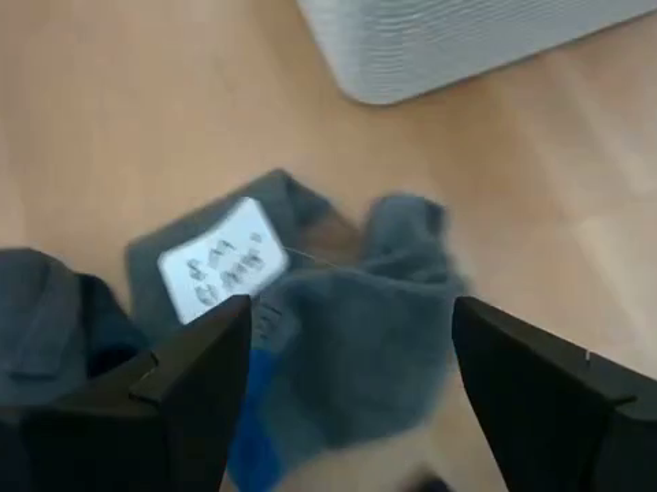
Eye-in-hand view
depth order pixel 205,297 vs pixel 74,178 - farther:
pixel 74,178
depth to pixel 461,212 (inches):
9
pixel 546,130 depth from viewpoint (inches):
9
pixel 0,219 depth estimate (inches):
9
